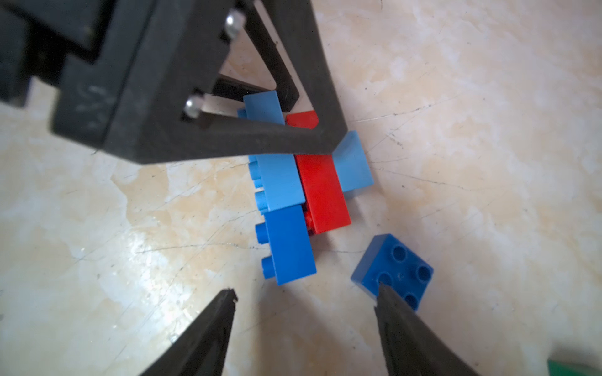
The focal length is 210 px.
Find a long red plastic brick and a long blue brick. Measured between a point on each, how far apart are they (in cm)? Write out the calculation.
Long red plastic brick: pixel (327, 213), depth: about 10.9 cm
Long blue brick: pixel (350, 159), depth: about 11.8 cm
Offset across the image: about 3.0 cm
Depth offset = 11.8 - 10.9 = 0.9 cm
Straight-line distance = sqrt(offset across the image^2 + depth offset^2) = sqrt(3.0^2 + 0.9^2) = 3.1 cm
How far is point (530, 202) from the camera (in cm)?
16.3
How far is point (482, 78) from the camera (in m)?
0.19
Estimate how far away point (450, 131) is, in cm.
17.2
